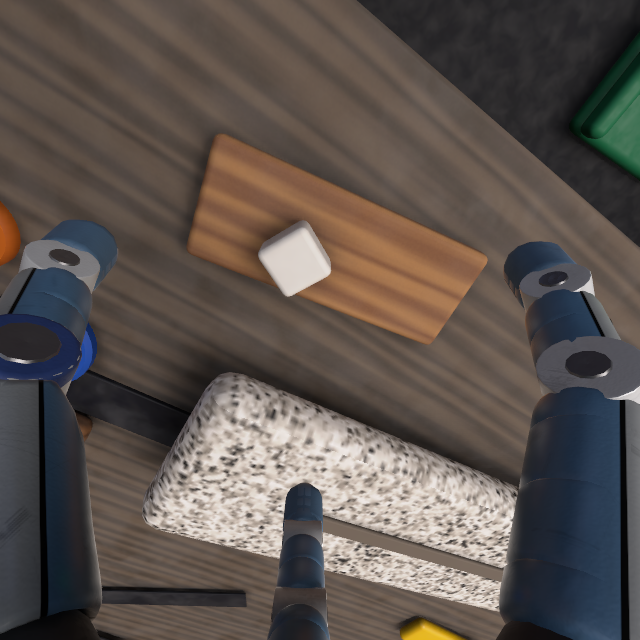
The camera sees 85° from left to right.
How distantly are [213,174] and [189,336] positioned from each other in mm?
149

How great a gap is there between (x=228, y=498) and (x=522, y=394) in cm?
30.1

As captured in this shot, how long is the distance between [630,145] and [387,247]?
1.07 metres

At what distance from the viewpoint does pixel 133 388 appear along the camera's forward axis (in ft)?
1.15

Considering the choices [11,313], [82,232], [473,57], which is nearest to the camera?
[11,313]

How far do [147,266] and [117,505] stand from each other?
0.34 meters

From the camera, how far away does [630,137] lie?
0.90 meters

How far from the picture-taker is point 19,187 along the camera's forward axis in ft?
0.85

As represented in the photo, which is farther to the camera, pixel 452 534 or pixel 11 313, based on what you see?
pixel 452 534

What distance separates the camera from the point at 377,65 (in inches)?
8.80

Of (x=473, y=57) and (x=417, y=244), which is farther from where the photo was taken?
(x=473, y=57)

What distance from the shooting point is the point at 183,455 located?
27.8 centimetres

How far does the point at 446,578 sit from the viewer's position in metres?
0.40

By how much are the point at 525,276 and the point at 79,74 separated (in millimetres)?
288

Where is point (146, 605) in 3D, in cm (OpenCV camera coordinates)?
(-28.3, 46.6, 56.8)

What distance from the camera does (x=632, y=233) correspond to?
3.482 ft

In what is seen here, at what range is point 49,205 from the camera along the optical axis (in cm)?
26.5

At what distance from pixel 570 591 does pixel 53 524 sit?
6.7cm

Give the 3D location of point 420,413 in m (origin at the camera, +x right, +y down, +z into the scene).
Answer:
(0.106, 0.099, 0.368)

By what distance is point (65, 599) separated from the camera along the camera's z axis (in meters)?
0.04

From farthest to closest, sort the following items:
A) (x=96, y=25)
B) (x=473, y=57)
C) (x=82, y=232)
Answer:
(x=473, y=57) → (x=96, y=25) → (x=82, y=232)

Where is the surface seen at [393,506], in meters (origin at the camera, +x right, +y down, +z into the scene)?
(0.068, 0.171, 0.320)
